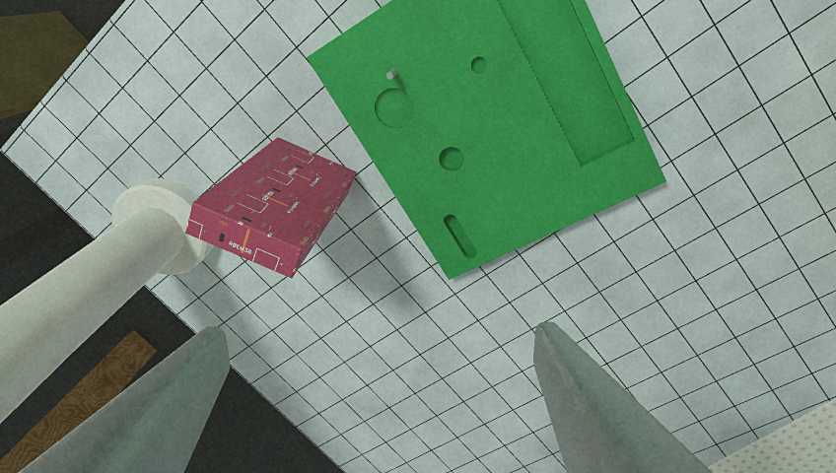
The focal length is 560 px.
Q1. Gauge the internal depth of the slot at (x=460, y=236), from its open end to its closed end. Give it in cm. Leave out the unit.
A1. 1

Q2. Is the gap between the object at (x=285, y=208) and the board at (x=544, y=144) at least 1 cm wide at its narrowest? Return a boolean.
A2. True

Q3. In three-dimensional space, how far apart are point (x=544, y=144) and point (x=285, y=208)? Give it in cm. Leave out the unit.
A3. 20

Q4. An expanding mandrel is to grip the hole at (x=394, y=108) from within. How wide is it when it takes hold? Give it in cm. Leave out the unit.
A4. 3

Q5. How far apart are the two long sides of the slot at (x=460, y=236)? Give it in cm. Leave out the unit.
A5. 1

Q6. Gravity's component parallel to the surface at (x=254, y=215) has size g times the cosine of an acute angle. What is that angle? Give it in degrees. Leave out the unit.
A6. 0

